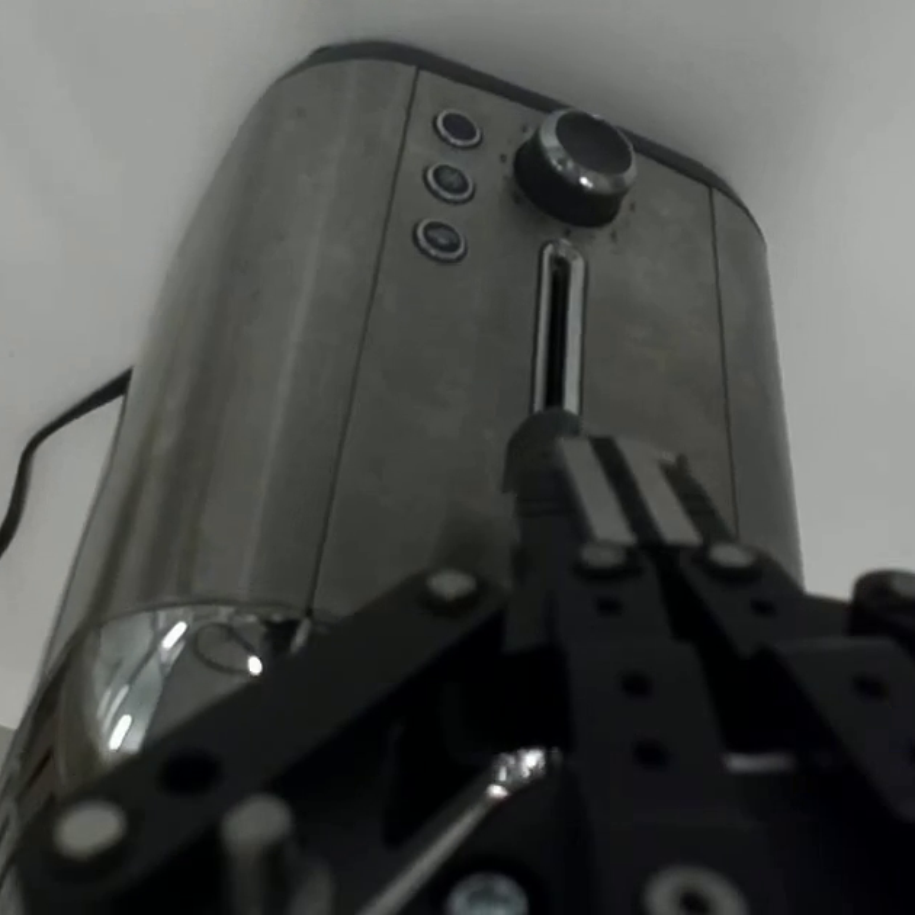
Checking: how far is the round knob from my camera right now, in centimeters? Roughly is fine.
24 centimetres

Does the round knob measure wider than 5 centimetres across?
no

